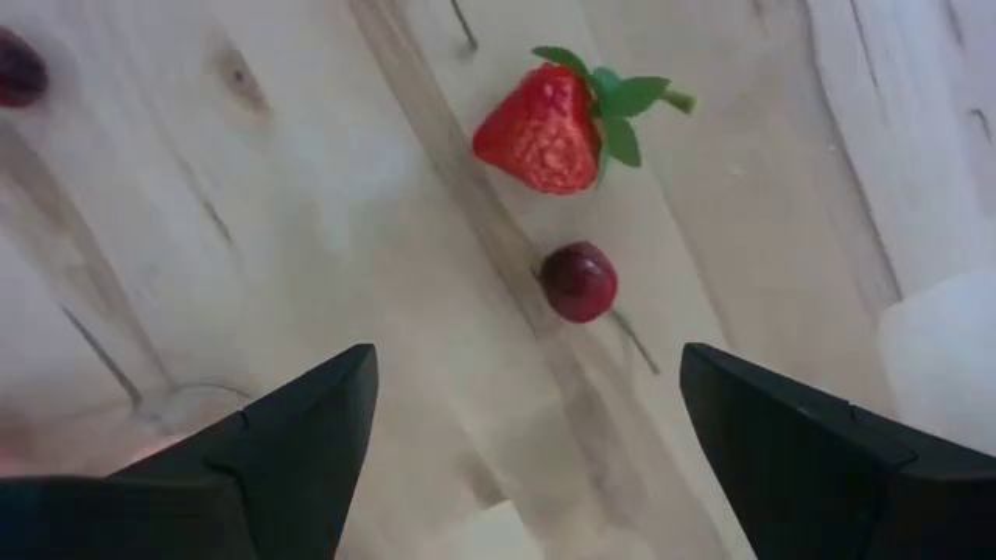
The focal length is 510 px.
forward gripper travel left to the dark red cherry (mm):
33
Euclidean distance to the small red toy strawberry from fingertips (mm):
55
hand lateral shift for the dark red cherry (mm; positive means right):
12
the dark red cherry vertical misalignment, end effector frame (mm; use signs: + is up):
7
